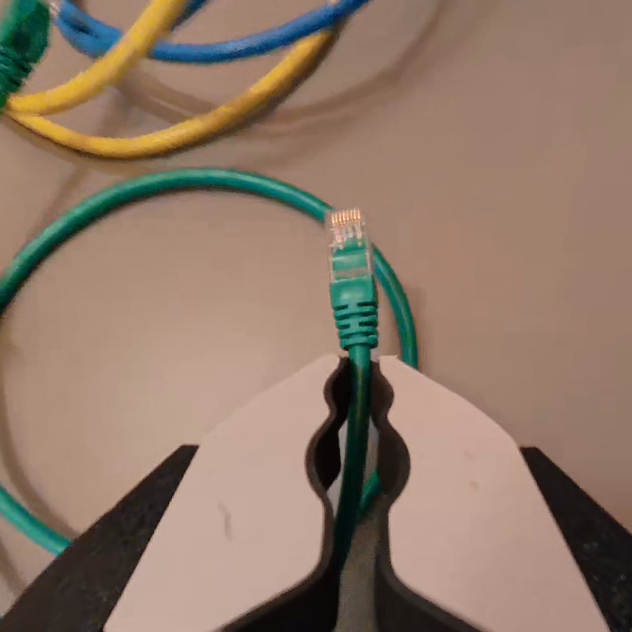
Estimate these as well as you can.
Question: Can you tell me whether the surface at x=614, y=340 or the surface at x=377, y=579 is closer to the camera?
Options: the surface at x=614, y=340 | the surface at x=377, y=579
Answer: the surface at x=377, y=579

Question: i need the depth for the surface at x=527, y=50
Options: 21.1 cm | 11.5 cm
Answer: 21.1 cm

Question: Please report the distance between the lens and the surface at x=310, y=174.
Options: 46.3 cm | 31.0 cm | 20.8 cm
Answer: 20.8 cm

